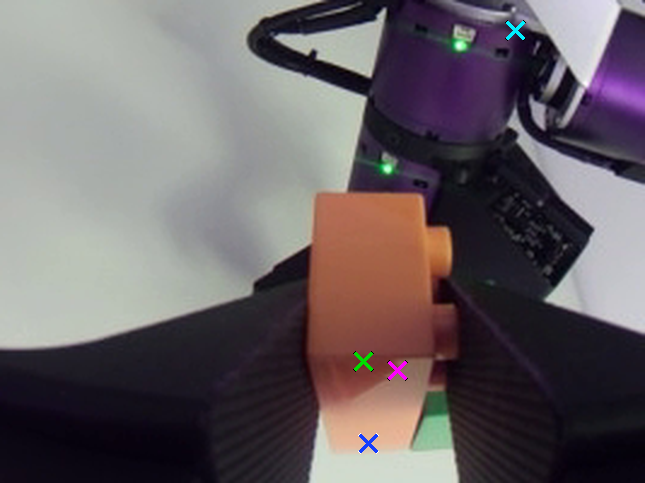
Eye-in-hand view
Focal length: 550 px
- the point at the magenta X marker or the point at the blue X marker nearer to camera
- The point at the magenta X marker.
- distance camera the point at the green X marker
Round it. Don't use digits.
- Ten centimetres.
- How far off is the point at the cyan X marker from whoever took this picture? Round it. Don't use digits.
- Sixteen centimetres.
